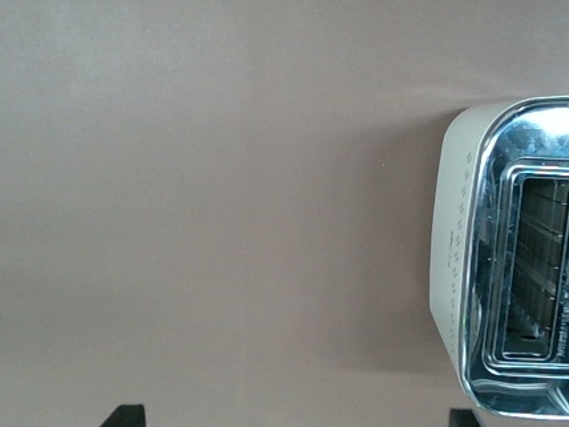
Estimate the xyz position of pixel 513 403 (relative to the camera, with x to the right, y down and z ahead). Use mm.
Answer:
(179, 148, 379)

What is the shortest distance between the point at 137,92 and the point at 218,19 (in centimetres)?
11.3

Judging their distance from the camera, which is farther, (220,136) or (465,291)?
(220,136)

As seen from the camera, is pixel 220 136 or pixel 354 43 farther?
pixel 220 136

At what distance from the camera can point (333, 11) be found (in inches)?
20.37

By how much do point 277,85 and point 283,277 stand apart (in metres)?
0.205

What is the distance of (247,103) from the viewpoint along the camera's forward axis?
544 millimetres

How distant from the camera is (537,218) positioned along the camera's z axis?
0.414 meters

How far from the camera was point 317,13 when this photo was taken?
0.520 meters

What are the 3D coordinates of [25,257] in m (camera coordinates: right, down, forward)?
(-0.289, 0.050, 0.605)

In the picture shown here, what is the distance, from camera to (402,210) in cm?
54.3

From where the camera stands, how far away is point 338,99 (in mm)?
531

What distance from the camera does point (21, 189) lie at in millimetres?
590

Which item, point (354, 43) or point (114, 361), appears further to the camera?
point (114, 361)

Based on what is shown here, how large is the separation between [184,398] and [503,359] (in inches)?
15.19

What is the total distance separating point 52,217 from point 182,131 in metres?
0.178

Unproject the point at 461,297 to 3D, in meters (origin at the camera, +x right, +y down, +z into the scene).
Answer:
(0.135, 0.064, 0.377)

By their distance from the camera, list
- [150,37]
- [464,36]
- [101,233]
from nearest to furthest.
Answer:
[464,36] < [150,37] < [101,233]

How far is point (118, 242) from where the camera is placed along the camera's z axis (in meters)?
0.588

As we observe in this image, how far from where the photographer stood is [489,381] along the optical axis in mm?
380

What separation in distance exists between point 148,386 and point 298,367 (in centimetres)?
18.0

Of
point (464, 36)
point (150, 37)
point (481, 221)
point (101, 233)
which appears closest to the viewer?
point (481, 221)

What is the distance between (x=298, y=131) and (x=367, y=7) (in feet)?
0.461
